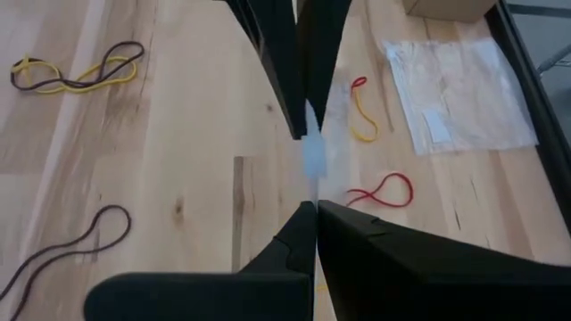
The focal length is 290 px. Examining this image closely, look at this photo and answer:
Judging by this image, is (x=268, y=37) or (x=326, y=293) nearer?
(x=268, y=37)

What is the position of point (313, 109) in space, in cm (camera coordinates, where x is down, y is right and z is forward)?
(-2.0, 1.0, 10.7)

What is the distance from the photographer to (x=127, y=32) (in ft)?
1.113

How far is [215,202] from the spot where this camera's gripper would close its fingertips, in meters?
0.189

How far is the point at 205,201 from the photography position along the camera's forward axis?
0.279 meters

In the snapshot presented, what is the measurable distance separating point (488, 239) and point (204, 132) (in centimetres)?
31.8

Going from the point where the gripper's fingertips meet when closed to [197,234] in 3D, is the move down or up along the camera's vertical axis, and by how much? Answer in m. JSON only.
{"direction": "down", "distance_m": 0.049}

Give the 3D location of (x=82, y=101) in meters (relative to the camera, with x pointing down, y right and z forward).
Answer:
(-0.065, -0.215, 0.301)

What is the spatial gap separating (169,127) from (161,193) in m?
0.071

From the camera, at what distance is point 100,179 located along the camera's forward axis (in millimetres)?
274

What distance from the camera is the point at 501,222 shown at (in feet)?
1.009

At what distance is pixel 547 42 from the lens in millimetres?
1538

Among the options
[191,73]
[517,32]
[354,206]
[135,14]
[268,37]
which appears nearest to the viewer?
[268,37]

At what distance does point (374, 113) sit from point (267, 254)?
0.302 m

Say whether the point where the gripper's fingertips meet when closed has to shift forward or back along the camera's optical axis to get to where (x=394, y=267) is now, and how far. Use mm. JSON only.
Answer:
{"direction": "back", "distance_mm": 56}

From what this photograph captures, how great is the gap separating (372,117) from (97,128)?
0.973ft

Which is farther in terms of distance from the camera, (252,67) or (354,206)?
(252,67)

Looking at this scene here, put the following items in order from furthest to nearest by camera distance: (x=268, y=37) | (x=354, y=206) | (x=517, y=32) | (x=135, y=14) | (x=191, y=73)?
(x=517, y=32), (x=135, y=14), (x=191, y=73), (x=354, y=206), (x=268, y=37)

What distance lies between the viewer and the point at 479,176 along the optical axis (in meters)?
0.324

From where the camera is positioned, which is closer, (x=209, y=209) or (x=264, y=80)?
(x=209, y=209)

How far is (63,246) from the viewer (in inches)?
9.83

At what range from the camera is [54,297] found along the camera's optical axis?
0.235 meters

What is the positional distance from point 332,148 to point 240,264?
152mm

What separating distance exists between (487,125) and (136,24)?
1.449ft

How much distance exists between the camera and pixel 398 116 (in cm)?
34.0

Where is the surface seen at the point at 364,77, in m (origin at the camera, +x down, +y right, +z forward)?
(-0.105, 0.096, 0.355)

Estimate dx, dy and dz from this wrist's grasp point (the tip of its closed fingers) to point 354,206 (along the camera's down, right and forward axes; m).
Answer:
(0.026, 0.059, 0.185)
